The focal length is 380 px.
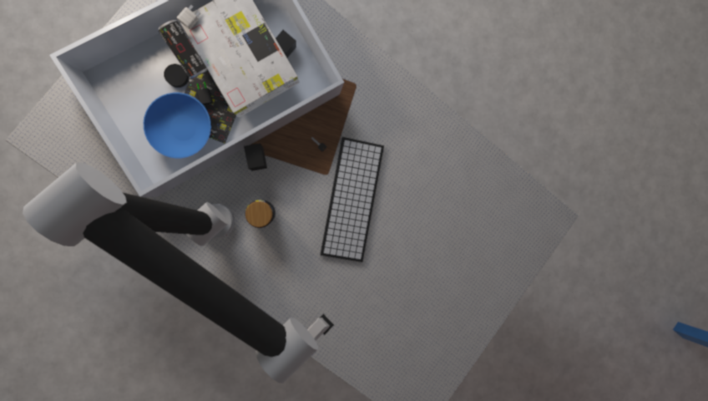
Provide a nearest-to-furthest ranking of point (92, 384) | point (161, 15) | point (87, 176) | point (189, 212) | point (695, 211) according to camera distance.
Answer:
point (87, 176)
point (189, 212)
point (161, 15)
point (92, 384)
point (695, 211)

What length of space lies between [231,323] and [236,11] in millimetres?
818

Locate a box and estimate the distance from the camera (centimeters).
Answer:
(255, 157), 103.0 centimeters

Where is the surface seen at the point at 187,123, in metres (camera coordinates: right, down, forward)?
(-0.464, -0.215, 1.068)

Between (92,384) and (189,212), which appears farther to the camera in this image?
(92,384)

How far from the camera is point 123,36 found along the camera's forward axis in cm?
100.3

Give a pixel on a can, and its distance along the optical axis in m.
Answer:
(182, 48), 0.954 m

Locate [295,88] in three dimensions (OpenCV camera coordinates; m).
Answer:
(-0.173, -0.331, 1.128)

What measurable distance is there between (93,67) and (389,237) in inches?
37.88

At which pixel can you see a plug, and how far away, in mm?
(188, 17), 987 mm

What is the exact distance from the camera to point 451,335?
3.947 feet

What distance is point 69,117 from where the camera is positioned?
3.440 ft

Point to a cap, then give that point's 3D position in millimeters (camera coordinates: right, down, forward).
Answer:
(175, 75), at (-494, -346, 1063)

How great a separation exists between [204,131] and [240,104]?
140mm

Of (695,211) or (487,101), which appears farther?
(695,211)

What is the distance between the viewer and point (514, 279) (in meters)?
1.231

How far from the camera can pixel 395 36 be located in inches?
72.87

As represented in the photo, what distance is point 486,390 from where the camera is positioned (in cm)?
192.6

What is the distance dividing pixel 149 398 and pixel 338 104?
1556 millimetres

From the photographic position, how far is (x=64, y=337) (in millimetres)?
1658

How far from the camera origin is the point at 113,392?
1.686 metres
